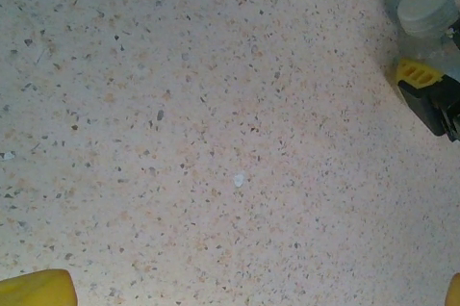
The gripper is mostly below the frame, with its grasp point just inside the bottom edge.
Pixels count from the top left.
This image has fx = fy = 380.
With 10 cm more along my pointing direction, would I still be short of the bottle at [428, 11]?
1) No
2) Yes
2

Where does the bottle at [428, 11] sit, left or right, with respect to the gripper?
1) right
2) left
1

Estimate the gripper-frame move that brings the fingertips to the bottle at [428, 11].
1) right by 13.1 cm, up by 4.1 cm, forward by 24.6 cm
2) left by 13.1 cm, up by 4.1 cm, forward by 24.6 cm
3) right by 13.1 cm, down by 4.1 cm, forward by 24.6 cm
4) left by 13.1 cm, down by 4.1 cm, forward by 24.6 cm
1

